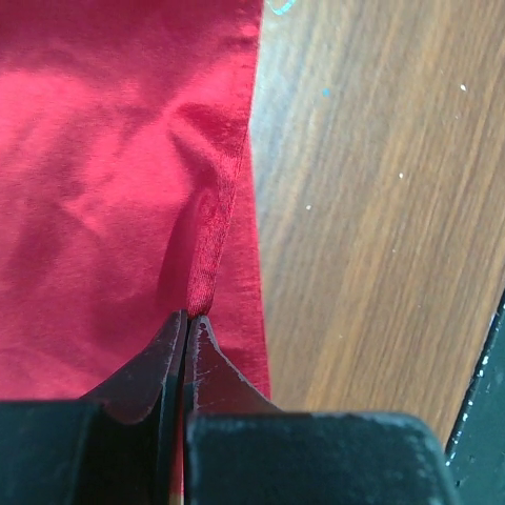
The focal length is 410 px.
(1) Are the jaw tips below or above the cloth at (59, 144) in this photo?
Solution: Below.
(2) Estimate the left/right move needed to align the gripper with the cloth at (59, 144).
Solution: Left by 4 centimetres.
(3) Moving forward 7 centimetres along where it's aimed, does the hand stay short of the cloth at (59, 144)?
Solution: No.
